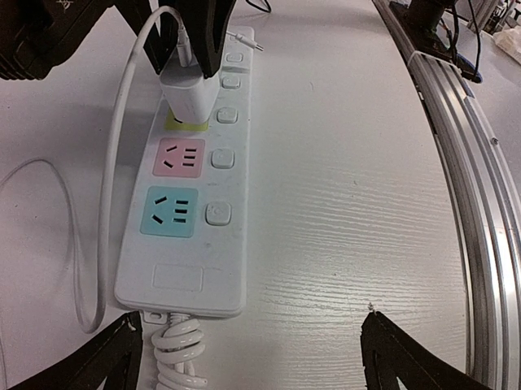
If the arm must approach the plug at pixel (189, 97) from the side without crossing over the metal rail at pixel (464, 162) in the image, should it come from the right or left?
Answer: Left.
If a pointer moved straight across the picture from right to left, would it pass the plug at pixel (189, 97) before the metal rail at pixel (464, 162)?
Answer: No.
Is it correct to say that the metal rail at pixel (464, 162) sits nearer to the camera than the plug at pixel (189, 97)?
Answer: No.
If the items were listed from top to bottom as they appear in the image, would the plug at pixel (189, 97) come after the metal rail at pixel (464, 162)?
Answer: No.
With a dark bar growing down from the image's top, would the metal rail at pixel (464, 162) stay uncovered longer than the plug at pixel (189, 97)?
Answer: Yes.
